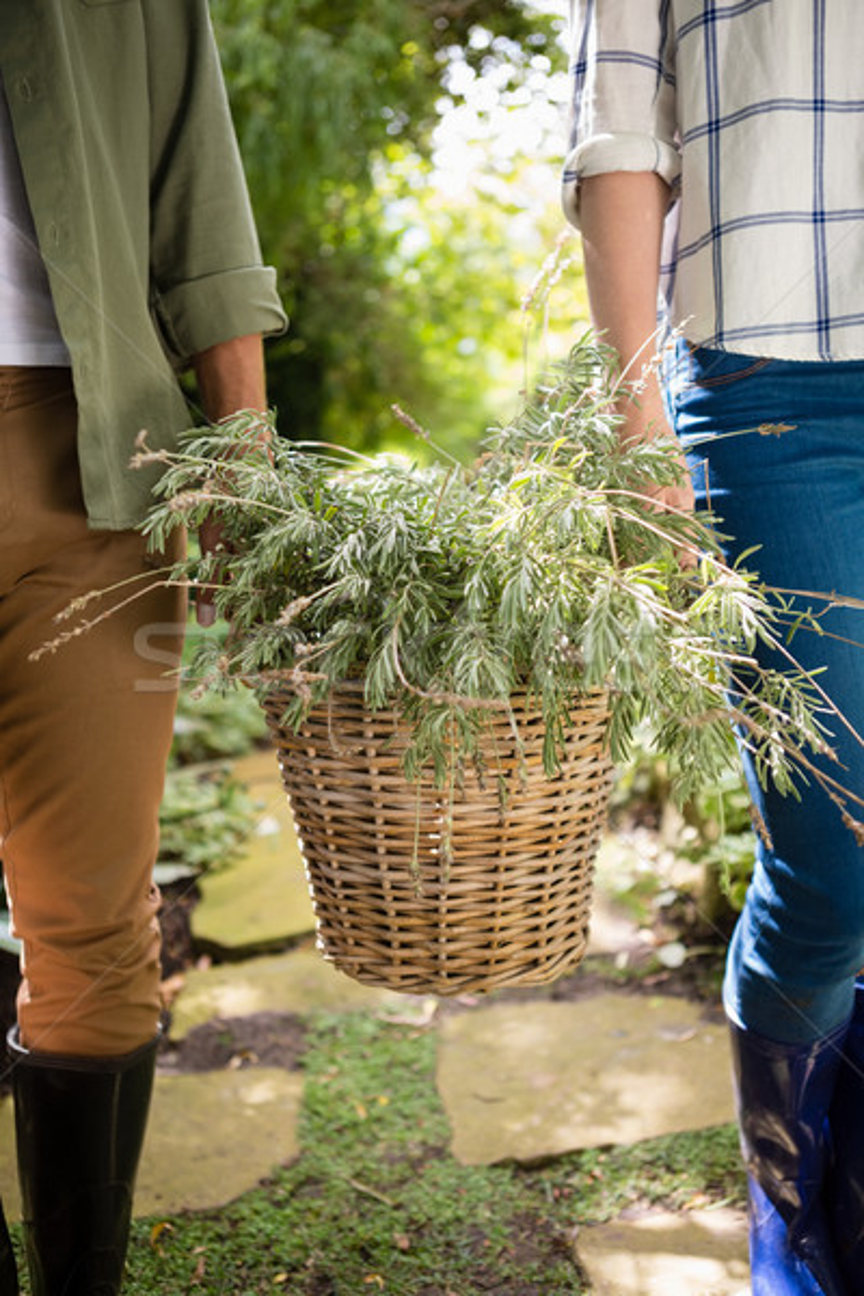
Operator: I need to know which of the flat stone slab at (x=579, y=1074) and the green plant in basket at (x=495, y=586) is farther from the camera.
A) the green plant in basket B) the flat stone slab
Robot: B) the flat stone slab
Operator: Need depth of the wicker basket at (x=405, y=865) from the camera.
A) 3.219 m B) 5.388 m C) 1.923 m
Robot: C) 1.923 m
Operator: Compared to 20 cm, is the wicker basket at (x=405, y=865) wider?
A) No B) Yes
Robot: B) Yes
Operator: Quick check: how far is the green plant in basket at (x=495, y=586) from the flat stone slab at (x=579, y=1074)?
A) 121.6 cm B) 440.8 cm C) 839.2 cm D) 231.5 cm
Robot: A) 121.6 cm
